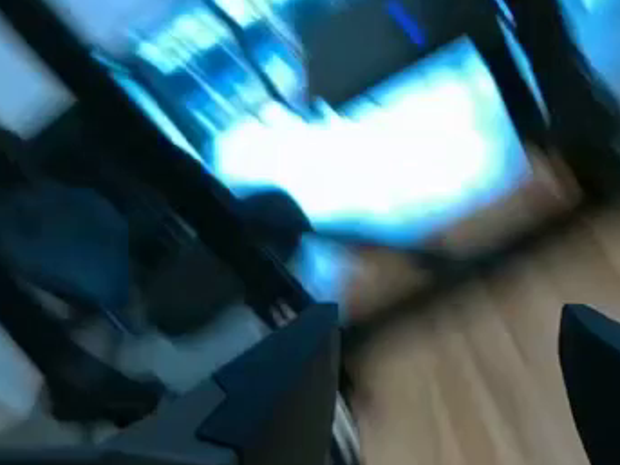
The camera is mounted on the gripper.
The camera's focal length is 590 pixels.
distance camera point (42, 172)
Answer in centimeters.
256.6 centimeters
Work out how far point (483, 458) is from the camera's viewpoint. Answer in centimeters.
50.7 centimeters
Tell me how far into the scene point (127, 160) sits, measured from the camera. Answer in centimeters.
52.2 centimeters
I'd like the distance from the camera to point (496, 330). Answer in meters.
0.601 meters
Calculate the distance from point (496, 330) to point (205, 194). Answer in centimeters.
32.7 centimeters
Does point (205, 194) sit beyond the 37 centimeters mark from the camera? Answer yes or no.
yes
